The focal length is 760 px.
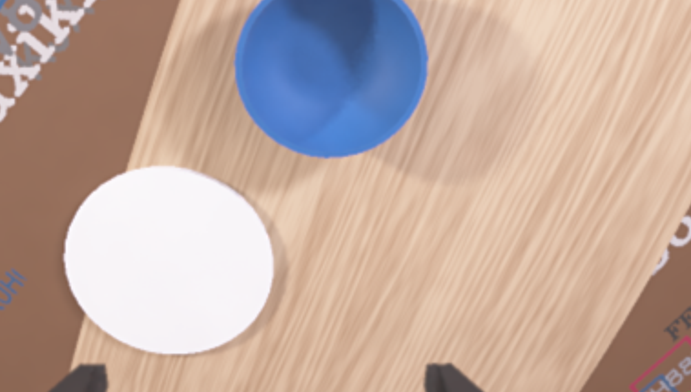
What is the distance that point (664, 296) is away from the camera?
40.9 centimetres

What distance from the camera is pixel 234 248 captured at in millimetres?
366

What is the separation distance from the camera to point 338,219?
1.212ft

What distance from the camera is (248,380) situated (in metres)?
0.403

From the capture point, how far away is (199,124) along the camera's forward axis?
343mm

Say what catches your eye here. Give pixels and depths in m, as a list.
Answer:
- bowl (330,64): 0.334 m
- coaster (168,259): 0.365 m

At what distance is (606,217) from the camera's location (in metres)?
0.384
